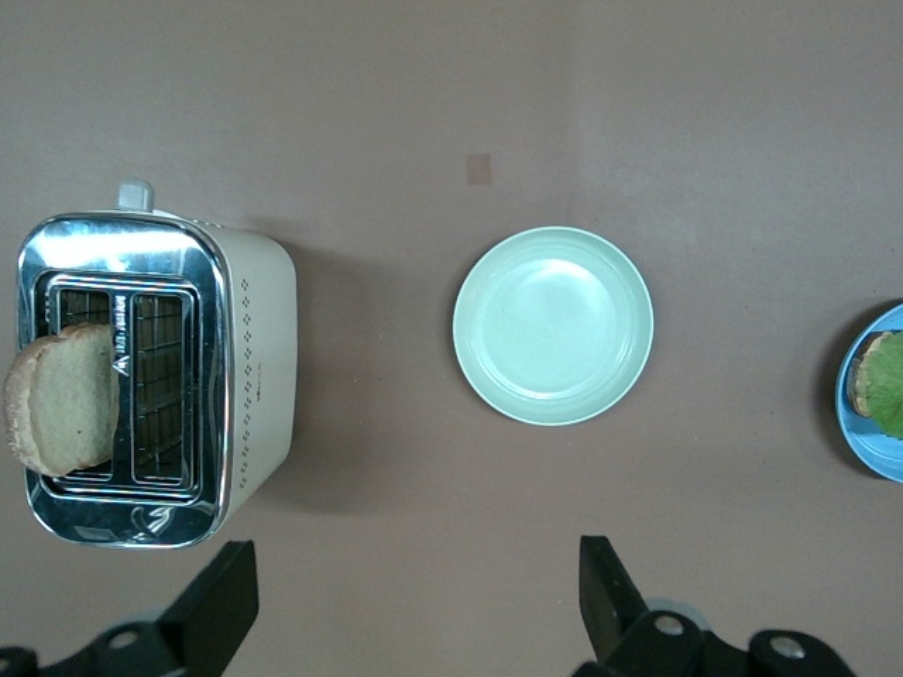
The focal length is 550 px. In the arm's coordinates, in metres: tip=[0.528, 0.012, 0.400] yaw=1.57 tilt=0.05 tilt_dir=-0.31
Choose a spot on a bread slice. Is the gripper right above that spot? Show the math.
Bread slice: at (61, 388)
Going straight down, the gripper lands at: (452, 350)
Gap right in the image ≈ -0.264 m
Gap up in the image ≈ 0.009 m, ignoring height (the point only appears below the landing spot because of the viewpoint)
Image right, in the arm's axes = (cos(yaw), sin(yaw)) = (cos(1.57), sin(1.57)) = (0.001, 1.000)
Image up, in the arm's axes = (-sin(yaw), cos(yaw)) = (-1.000, 0.001)
Move = gap right × image right + gap up × image up = -0.264 × (0.001, 1.000) + 0.009 × (-1.000, 0.001) = (-0.009, -0.264) m
Goal = tip + move = (0.528, 0.012) + (-0.009, -0.264) = (0.519, -0.252) m
Distance to move = √((-0.009)² + (-0.264)²) = 0.264 m
Lined up (within 0.02 m)? 0.264 ≥ 0.02, so no
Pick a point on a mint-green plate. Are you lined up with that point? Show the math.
Mint-green plate: at (553, 309)
Going straight down, the gripper lands at: (452, 350)
Gap right in the image ≈ 0.104 m
Gap up in the image ≈ 0.041 m
Image right, in the arm's axes = (cos(yaw), sin(yaw)) = (cos(1.57), sin(1.57)) = (0.001, 1.000)
Image up, in the arm's axes = (-sin(yaw), cos(yaw)) = (-1.000, 0.001)
Move = gap right × image right + gap up × image up = 0.104 × (0.001, 1.000) + 0.041 × (-1.000, 0.001) = (-0.041, 0.104) m
Goal = tip + move = (0.528, 0.012) + (-0.041, 0.104) = (0.487, 0.116) m
Distance to move = √((-0.041)² + 0.104²) = 0.112 m
Lined up (within 0.02 m)? 0.112 ≥ 0.02, so no
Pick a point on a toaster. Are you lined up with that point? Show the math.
Toaster: at (192, 295)
Going straight down, the gripper lands at: (452, 350)
Gap right in the image ≈ -0.177 m
Gap up in the image ≈ 0.070 m
Image right, in the arm's axes = (cos(yaw), sin(yaw)) = (cos(1.57), sin(1.57)) = (0.001, 1.000)
Image up, in the arm's axes = (-sin(yaw), cos(yaw)) = (-1.000, 0.001)
Move = gap right × image right + gap up × image up = -0.177 × (0.001, 1.000) + 0.070 × (-1.000, 0.001) = (-0.070, -0.177) m
Goal = tip + move = (0.528, 0.012) + (-0.070, -0.177) = (0.458, -0.165) m
Distance to move = √((-0.070)² + (-0.177)²) = 0.190 m
Lined up (within 0.02 m)? 0.190 ≥ 0.02, so no
